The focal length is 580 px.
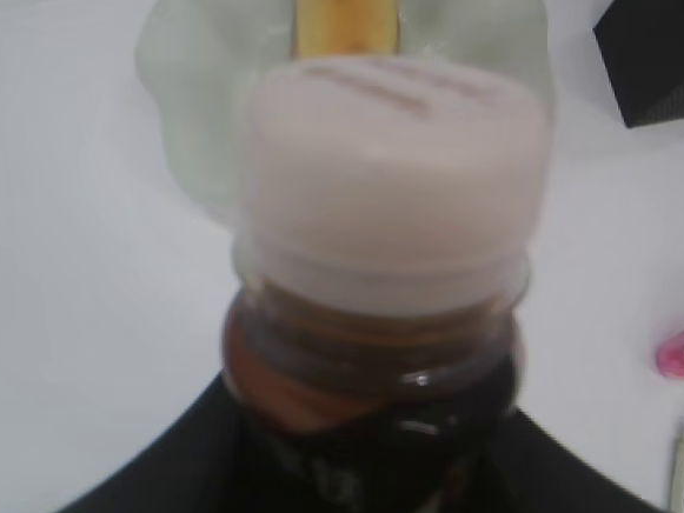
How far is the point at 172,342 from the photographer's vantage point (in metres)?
0.316

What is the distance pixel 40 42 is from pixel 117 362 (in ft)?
0.661

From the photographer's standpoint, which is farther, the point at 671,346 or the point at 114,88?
the point at 114,88

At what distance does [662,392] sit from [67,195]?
347mm

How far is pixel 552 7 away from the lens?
0.371m

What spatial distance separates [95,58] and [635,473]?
15.15 inches

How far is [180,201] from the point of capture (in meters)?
0.334

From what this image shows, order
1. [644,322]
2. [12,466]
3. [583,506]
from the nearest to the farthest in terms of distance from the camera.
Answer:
[583,506] → [12,466] → [644,322]

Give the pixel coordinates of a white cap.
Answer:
(393, 172)

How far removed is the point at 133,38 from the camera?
355mm

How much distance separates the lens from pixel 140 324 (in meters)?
0.317

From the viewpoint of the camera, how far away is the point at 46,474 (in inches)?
11.77

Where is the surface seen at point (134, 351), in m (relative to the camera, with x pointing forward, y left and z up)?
(0.314, 0.111, -0.051)

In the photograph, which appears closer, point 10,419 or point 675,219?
point 10,419

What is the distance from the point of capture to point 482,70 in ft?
1.101

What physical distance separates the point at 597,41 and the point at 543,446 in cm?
35.4

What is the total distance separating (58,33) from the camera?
0.353m

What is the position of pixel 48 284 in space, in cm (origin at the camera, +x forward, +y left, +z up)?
(32.0, 16.1, -1.5)
